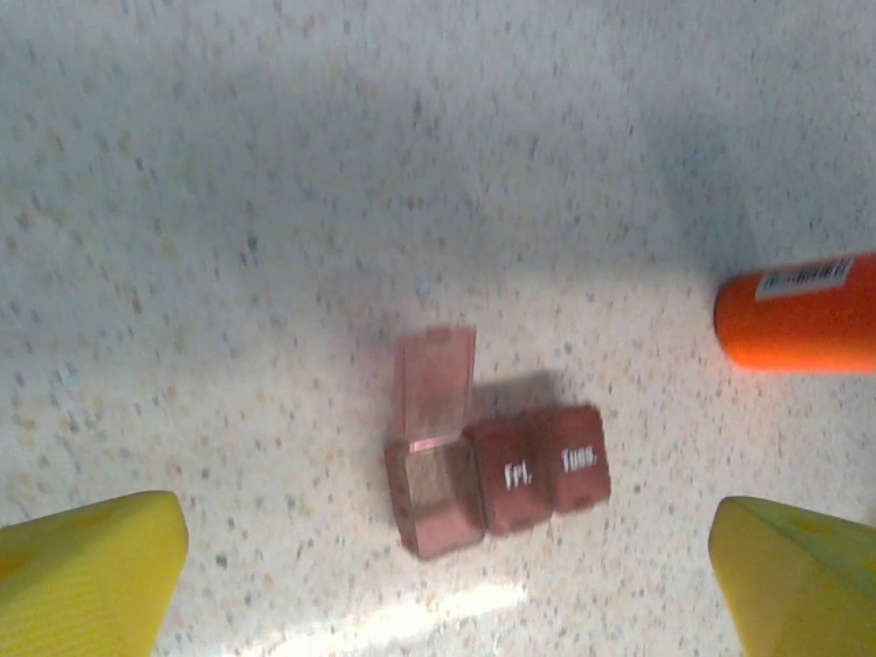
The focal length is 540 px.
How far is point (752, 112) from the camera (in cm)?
29.7
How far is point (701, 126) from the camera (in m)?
0.279
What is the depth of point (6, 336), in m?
0.152
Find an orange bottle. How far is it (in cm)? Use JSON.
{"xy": [795, 318], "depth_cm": 23.3}
